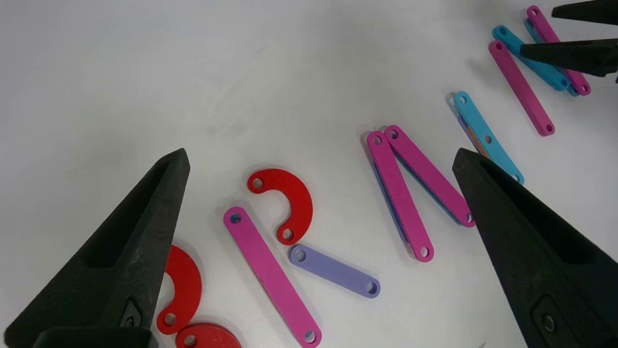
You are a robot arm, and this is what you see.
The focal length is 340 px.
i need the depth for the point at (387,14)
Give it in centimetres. 37.8 cm
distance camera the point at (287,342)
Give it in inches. 10.8 in
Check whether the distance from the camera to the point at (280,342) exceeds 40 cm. nope
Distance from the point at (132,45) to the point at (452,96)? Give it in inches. 12.8 in
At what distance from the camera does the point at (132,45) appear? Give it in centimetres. 29.2 cm
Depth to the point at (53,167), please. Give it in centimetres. 25.4 cm
